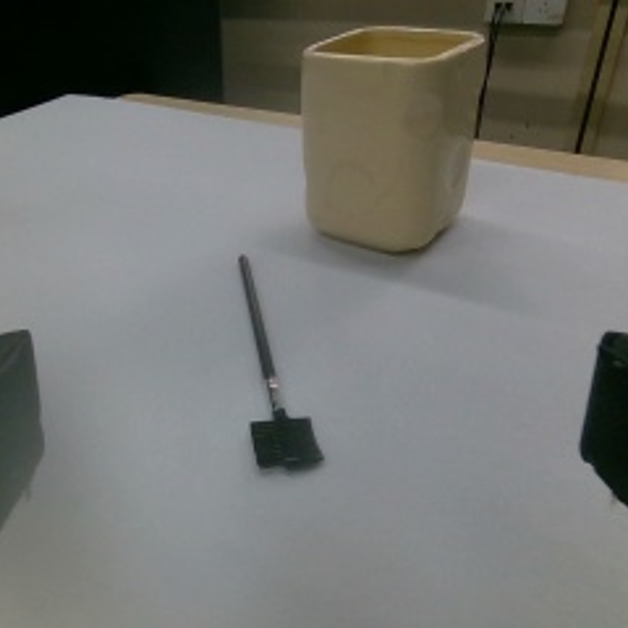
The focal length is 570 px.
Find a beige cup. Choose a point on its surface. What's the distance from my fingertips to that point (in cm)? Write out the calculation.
Where the fingertips would meet: at (302, 355), depth ≈ 11.2 cm
Beige cup: at (391, 77), depth ≈ 27.5 cm
Ahead = object depth − fingertip depth = 27.5 − 11.2 = 16.3 cm
Right of the fingertips ≈ 5.6 cm
Down from the fingertips ≈ -12.3 cm
Distance = √(ahead² + right² + down²) = √(16.3² + 5.6² + (-12.3)²) = 21.2 cm
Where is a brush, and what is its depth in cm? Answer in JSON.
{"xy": [283, 440], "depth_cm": 22.1}
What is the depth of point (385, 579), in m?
0.176
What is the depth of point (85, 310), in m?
0.311
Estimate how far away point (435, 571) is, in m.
0.176
